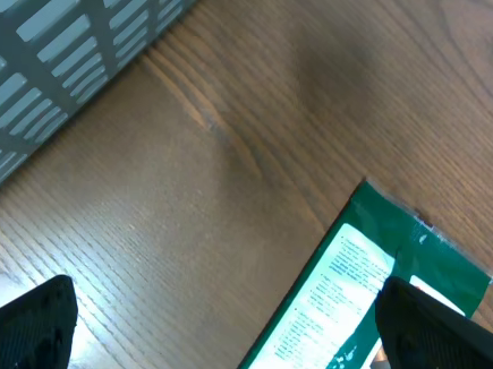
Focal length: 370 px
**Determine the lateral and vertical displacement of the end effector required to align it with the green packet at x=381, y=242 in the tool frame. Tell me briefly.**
Move 5.1 in to the right and 4.6 in down.

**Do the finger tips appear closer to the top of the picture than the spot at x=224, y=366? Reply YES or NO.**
YES.

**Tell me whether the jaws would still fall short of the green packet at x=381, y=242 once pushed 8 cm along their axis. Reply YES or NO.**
YES

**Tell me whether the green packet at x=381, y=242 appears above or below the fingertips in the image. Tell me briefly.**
The green packet at x=381, y=242 appears above the fingertips in the image.

